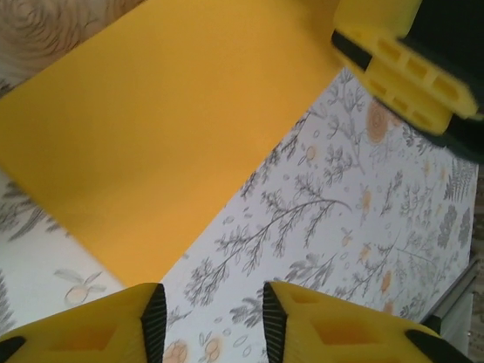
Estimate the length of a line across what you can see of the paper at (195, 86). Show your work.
True span ≈ 8.9 cm
Edges: (122, 17), (266, 153)
Span in pixels = √((266 − 122)² + (153 − 17)²) = 198 px
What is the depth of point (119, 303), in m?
0.077
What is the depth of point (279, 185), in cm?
20.5
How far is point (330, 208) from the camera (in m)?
0.246
